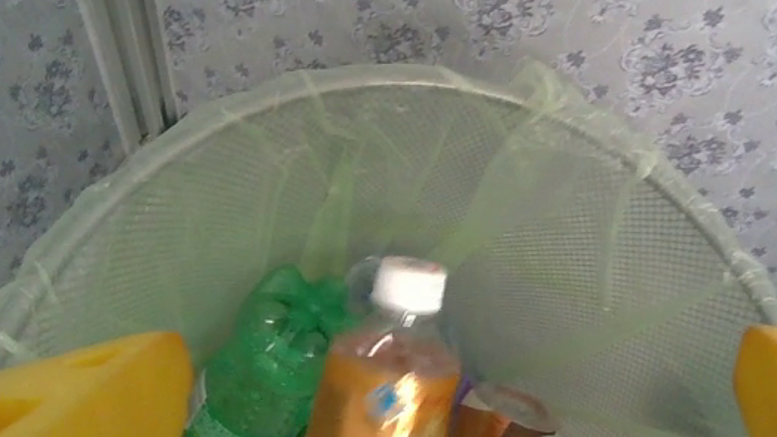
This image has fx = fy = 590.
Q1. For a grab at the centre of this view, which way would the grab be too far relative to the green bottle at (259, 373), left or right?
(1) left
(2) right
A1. (2) right

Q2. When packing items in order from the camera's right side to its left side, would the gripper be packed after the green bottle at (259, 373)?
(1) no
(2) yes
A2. (1) no

